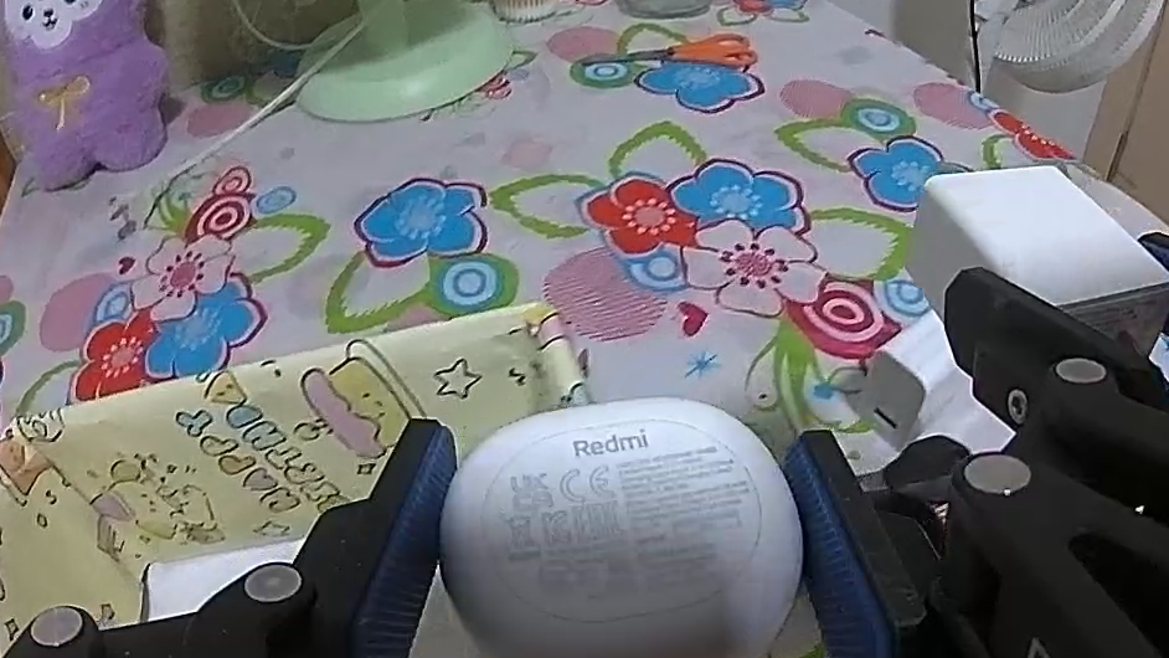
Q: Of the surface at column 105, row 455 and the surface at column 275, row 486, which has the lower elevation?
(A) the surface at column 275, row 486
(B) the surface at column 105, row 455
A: (A) the surface at column 275, row 486
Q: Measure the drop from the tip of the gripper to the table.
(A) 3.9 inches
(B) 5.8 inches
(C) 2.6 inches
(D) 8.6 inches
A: (B) 5.8 inches
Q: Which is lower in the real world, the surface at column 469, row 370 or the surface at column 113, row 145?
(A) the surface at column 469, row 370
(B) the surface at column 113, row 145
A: (B) the surface at column 113, row 145
